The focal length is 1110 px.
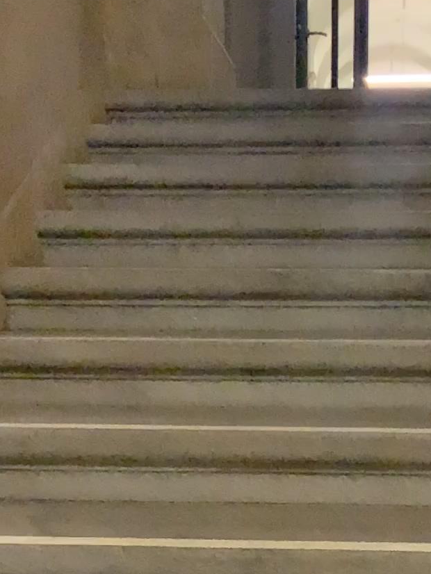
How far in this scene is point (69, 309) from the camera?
2765 mm

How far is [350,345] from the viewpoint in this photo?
8.44 feet

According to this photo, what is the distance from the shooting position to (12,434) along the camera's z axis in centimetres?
233

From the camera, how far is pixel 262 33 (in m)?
5.14

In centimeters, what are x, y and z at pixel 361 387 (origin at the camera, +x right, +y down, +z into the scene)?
(32, 22, 242)

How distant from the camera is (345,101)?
3970 mm

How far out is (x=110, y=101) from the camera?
3905mm

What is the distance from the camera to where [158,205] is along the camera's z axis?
3220 mm

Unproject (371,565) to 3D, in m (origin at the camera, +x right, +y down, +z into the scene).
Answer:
(0.27, 0.48, 1.86)

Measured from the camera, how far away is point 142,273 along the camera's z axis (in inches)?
114

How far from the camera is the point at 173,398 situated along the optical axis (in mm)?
2427
